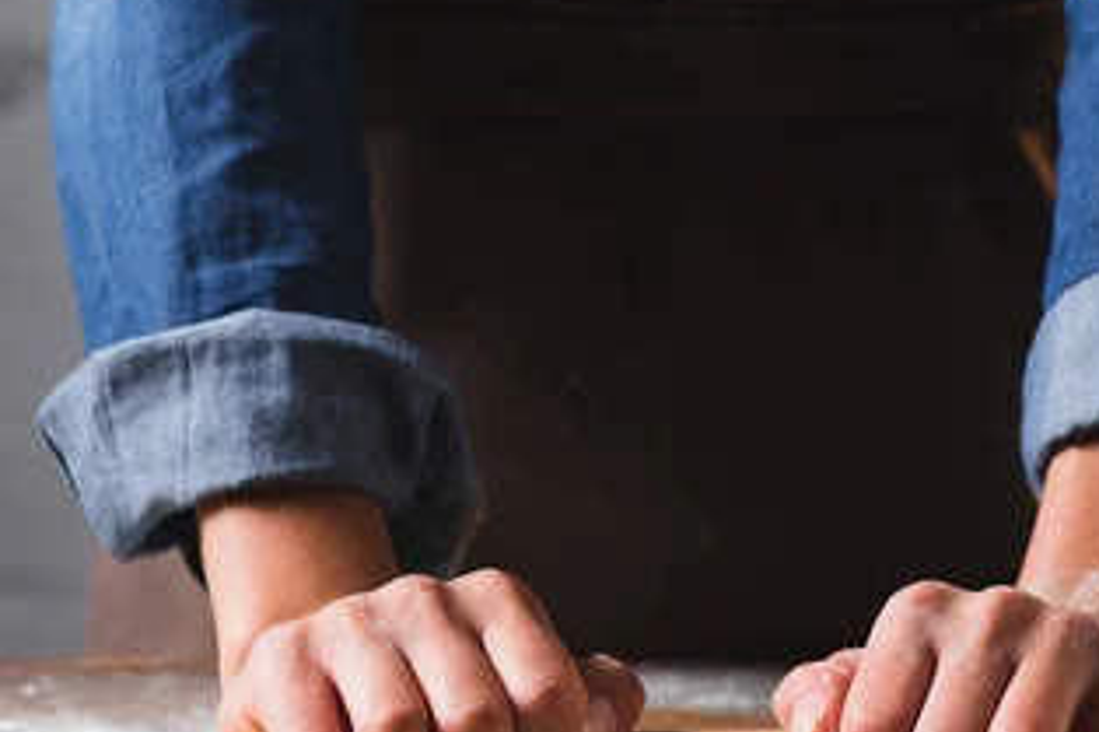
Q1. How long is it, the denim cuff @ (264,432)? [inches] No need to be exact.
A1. roughly 5 inches

